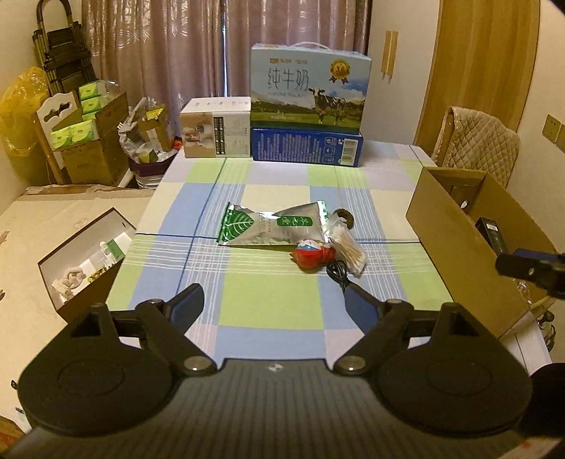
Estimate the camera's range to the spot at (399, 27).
79.1 cm.

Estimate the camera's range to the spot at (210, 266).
42.7 cm.

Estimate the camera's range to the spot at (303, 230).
44.5 cm.

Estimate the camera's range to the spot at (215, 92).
148.9 cm.

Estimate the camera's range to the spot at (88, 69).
128.4 cm.

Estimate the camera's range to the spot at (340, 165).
67.5 cm.

